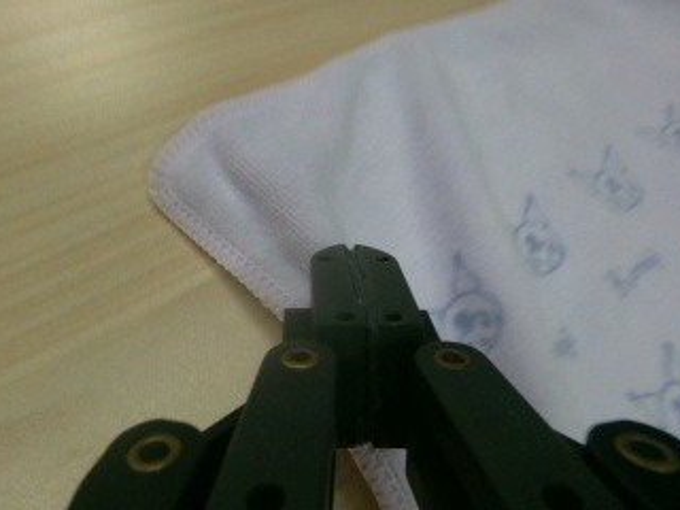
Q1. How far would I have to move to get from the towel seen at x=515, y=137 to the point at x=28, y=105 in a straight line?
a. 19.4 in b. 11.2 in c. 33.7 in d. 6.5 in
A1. d.

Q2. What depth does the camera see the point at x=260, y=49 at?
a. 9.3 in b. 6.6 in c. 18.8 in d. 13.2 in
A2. b.

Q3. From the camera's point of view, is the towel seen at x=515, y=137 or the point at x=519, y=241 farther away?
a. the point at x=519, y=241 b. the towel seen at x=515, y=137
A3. b.

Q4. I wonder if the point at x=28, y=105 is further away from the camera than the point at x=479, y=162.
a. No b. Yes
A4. a.

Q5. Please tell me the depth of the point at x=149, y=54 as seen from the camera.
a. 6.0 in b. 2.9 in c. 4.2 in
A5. a.

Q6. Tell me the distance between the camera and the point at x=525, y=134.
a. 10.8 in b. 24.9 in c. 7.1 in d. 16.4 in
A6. c.

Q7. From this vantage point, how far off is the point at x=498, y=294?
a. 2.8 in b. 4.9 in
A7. b.

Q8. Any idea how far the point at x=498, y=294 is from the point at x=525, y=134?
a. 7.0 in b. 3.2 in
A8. b.

